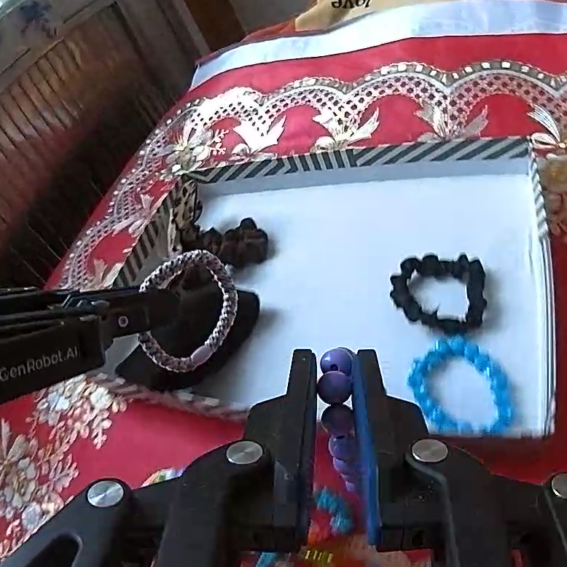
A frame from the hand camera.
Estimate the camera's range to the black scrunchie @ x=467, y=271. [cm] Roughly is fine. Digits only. 28
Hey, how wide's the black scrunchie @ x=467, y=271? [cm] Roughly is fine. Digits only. 6
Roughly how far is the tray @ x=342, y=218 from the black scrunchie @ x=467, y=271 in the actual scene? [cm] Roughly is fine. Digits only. 12
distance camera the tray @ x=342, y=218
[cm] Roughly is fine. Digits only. 37
